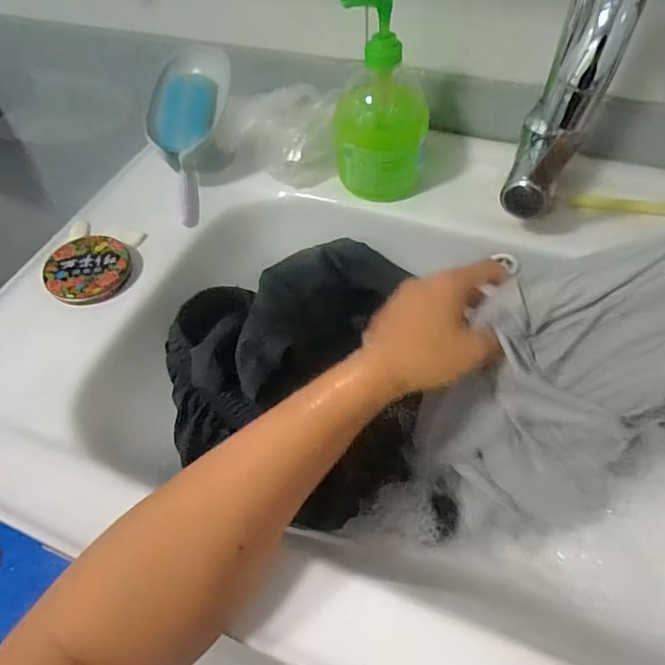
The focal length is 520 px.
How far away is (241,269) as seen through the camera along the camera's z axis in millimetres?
490

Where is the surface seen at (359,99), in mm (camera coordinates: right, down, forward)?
(23, -201, 446)

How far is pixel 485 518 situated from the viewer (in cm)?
40.5

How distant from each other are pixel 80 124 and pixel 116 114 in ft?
0.223

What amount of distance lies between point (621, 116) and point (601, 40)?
0.917ft

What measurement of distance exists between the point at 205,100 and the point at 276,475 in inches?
15.16

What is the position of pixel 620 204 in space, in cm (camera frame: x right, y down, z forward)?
(26.4, -11.8, 47.3)

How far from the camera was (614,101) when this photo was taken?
0.450 meters

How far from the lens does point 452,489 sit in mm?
422

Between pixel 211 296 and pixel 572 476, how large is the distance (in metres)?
0.326

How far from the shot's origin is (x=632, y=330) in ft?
0.995

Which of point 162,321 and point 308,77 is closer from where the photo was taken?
point 162,321

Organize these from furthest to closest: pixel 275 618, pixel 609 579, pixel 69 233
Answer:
pixel 69 233, pixel 609 579, pixel 275 618

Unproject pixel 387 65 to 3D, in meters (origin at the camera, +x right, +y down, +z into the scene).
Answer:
(0.045, -0.221, 0.427)

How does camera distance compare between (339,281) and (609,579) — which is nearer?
(609,579)

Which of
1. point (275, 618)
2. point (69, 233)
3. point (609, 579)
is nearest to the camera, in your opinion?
point (275, 618)

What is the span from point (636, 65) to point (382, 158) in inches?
8.65

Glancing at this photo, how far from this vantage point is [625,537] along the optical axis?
0.402m

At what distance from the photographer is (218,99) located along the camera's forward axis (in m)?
0.500

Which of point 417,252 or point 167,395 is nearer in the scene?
point 167,395

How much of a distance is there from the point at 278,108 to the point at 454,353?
301 mm

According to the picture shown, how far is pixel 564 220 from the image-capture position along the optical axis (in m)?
0.470

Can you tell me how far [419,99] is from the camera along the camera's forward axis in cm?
44.7
